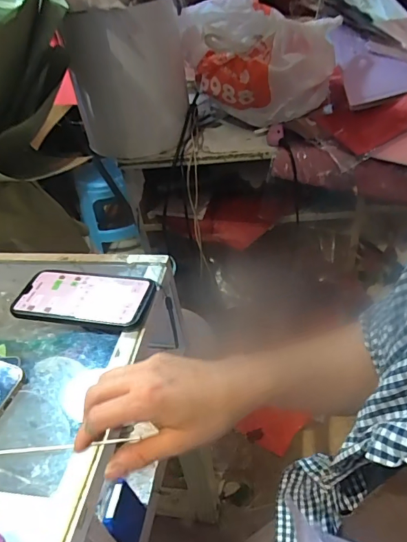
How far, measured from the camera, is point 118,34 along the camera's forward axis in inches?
28.62

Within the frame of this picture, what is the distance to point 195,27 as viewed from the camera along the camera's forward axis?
32.66 inches

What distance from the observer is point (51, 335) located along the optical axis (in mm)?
523

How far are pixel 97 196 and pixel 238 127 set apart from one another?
92.7 centimetres

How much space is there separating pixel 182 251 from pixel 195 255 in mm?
34

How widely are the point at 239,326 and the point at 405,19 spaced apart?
2.753ft

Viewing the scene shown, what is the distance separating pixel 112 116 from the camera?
34.84 inches

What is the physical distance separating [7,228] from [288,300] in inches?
25.34

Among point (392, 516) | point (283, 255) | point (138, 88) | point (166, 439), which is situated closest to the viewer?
point (392, 516)

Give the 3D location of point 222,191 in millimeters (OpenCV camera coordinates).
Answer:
(48, -195, 1007)

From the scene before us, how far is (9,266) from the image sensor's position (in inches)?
22.70

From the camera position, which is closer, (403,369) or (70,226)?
(403,369)

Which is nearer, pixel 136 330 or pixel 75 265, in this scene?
pixel 136 330

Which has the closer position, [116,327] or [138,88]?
[116,327]

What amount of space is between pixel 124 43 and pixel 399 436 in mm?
770

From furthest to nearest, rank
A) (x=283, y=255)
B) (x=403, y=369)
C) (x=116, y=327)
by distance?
1. (x=283, y=255)
2. (x=116, y=327)
3. (x=403, y=369)

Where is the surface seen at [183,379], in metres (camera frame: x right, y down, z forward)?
(-0.014, 0.079, 0.298)

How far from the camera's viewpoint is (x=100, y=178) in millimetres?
1683

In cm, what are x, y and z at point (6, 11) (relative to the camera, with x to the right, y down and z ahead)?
(-26.1, -34.5, 55.8)

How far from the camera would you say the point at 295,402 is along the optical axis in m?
0.361

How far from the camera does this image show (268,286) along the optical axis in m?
1.001

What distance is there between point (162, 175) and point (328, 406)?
689mm

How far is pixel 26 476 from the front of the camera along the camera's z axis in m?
0.392
